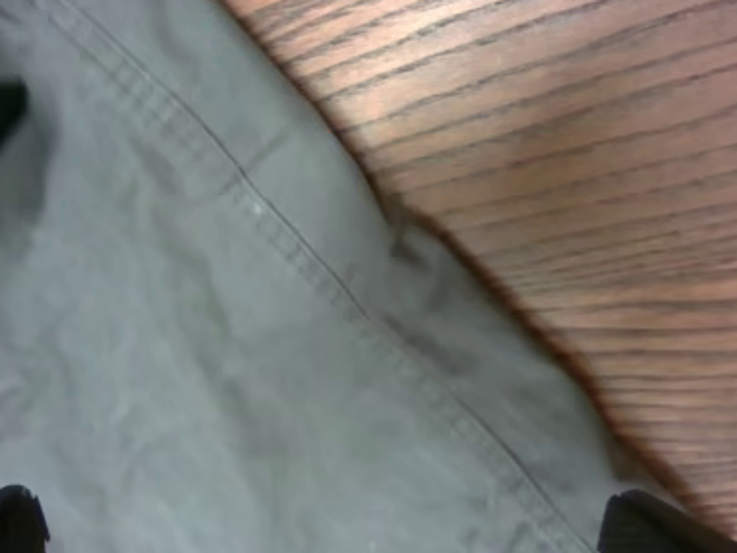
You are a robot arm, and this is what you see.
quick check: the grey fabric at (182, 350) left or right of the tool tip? left
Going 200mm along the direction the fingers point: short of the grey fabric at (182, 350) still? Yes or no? no
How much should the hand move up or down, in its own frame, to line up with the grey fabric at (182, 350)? down 62mm
